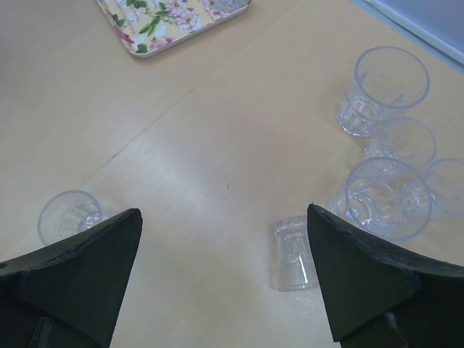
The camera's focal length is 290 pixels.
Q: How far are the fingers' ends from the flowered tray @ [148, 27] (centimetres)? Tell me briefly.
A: Roughly 41 cm.
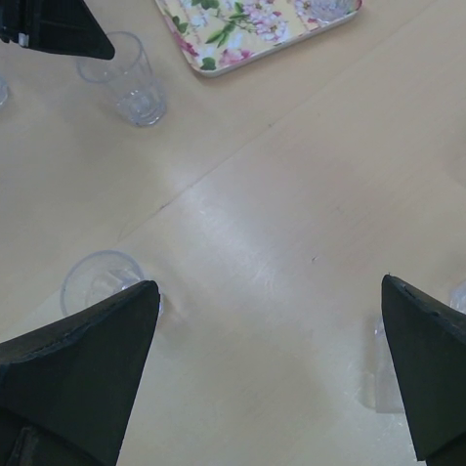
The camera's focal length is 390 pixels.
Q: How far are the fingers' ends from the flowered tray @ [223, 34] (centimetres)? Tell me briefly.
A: Roughly 39 cm.
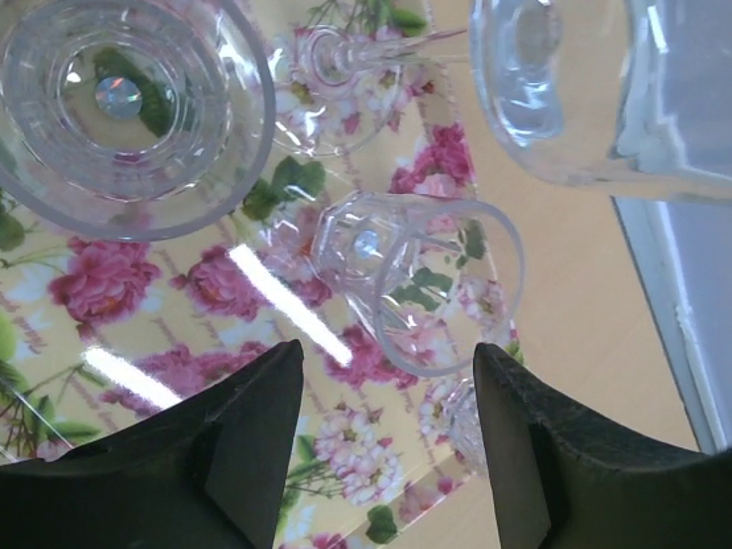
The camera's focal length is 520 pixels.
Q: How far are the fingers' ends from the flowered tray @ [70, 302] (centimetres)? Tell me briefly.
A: Roughly 12 cm.
